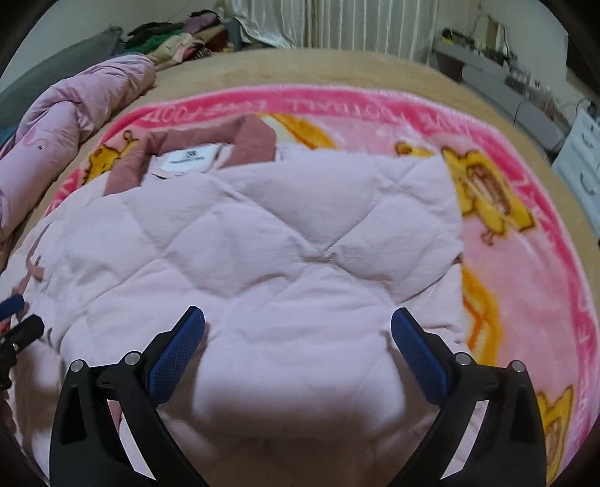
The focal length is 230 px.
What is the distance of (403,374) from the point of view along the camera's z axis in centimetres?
9.9

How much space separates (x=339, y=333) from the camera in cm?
12.0

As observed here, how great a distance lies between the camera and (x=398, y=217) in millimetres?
136

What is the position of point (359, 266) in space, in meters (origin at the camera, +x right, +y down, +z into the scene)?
(0.037, 0.012, 0.135)

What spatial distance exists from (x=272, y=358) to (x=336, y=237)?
0.078 m

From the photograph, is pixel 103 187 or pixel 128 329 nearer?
pixel 128 329

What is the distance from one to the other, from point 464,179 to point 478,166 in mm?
58

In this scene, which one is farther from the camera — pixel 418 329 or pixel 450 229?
pixel 450 229

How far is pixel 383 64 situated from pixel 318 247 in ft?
3.462

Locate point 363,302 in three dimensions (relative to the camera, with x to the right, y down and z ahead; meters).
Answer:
(0.039, 0.033, 0.130)

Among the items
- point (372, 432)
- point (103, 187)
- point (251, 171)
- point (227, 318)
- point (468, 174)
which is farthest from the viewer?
point (468, 174)

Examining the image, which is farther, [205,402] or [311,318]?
[311,318]

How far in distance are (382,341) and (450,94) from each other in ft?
2.788

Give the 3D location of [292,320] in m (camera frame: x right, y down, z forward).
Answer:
(-0.003, 0.041, 0.122)

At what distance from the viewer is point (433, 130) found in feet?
1.063

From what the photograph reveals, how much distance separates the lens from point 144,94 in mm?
680

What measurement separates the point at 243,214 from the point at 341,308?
8.3 centimetres

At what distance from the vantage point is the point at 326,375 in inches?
3.97

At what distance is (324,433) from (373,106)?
47.2cm

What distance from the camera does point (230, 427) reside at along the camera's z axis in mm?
85

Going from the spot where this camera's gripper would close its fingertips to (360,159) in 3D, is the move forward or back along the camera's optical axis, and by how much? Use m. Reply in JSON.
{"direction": "forward", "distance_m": 0.026}

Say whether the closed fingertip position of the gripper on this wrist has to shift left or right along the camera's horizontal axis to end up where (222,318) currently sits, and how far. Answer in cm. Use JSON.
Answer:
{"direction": "left", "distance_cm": 4.4}

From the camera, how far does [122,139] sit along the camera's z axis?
333mm

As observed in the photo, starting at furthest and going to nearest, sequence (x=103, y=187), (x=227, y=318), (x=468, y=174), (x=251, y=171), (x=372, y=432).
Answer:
(x=468, y=174)
(x=103, y=187)
(x=251, y=171)
(x=227, y=318)
(x=372, y=432)

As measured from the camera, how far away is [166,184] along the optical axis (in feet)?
0.526

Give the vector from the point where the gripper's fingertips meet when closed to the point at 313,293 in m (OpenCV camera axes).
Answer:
(0.008, -0.009, 0.002)

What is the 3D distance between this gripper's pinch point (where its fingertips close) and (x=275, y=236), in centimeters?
4.6
